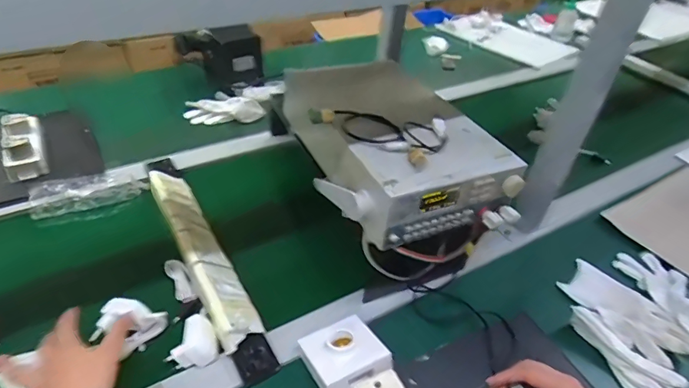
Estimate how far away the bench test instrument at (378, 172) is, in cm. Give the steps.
Opposite edges: (284, 75), (473, 221)
Real size: about 36.4 cm
Size in the image = sqrt((473 - 284)^2 + (221 - 75)^2) = 239 px
Focal length: about 430 px
Depth = focal length * real size / size in the image = 430 * 36.4 / 239 = 65.5 cm
